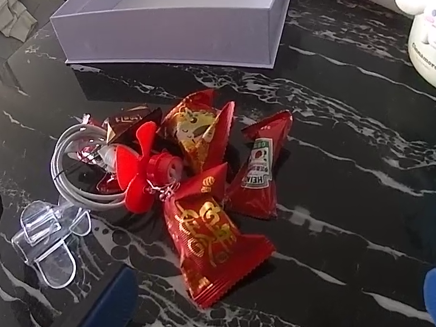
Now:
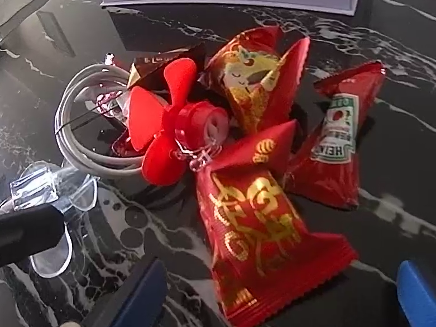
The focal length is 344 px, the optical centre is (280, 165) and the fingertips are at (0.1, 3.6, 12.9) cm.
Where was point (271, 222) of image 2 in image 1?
[216, 229]
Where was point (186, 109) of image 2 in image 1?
[153, 159]
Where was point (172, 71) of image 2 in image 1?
[141, 132]
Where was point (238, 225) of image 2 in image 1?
[195, 233]
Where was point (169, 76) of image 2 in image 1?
[139, 135]
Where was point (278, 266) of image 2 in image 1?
[224, 259]
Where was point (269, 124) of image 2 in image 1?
[210, 166]
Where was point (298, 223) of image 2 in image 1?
[233, 229]
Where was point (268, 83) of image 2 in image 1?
[207, 136]
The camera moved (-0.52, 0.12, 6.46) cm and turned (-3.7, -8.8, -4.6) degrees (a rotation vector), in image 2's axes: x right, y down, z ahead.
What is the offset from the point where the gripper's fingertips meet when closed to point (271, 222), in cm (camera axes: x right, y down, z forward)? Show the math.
Same point in image 1: (216, 229)
Lens distortion: too large to triangulate
Depth by eye ≈ 11.1 cm
Right of the camera = (x − centre x) × depth ÷ focal length = (271 − 280) × 11.1 ÷ 344 = -0.3 cm
Down from the camera = (y − centre y) × depth ÷ focal length = (222 − 165) × 11.1 ÷ 344 = 1.8 cm
From the fingertips = (right, down, depth) − fingertips = (-0.3, 1.8, 11.1) − (0.1, 3.6, 12.9) = (-0.4, -1.8, -1.8) cm
Between the fingers? no
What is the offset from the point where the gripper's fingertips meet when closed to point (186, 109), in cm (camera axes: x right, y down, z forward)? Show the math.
Same point in image 1: (153, 159)
Lens distortion: too large to triangulate
Depth by eye ≈ 12.8 cm
Right of the camera = (x − centre x) × depth ÷ focal length = (186 − 280) × 12.8 ÷ 344 = -3.5 cm
Down from the camera = (y − centre y) × depth ÷ focal length = (109 − 165) × 12.8 ÷ 344 = -2.1 cm
From the fingertips = (right, down, depth) − fingertips = (-3.5, -2.1, 12.8) − (0.1, 3.6, 12.9) = (-3.6, -5.7, -0.1) cm
Between the fingers? no
